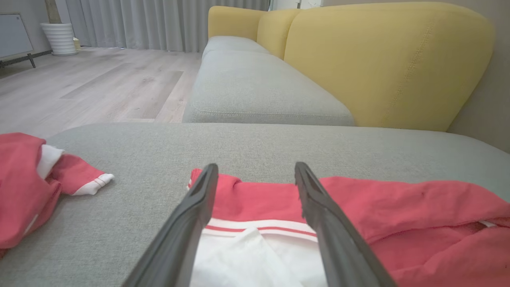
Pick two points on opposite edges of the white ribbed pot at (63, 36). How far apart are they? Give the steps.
Actual size ≈ 28.8 cm
Edges: (48, 40), (73, 35)
Apparent size = √((73 − 48)² + (40 − 35)²) = 25 px
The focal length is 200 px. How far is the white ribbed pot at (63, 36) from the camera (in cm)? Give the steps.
Distance = focal length × actual size ÷ apparent size = 200 × 28.8 ÷ 25 = 230.4 cm
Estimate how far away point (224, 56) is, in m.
1.095
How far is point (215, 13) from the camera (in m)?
2.359
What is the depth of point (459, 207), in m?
0.208
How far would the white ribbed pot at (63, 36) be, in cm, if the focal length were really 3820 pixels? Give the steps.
Distance = focal length × actual size ÷ apparent size = 3820 × 28.8 ÷ 25 = 4400.6 cm
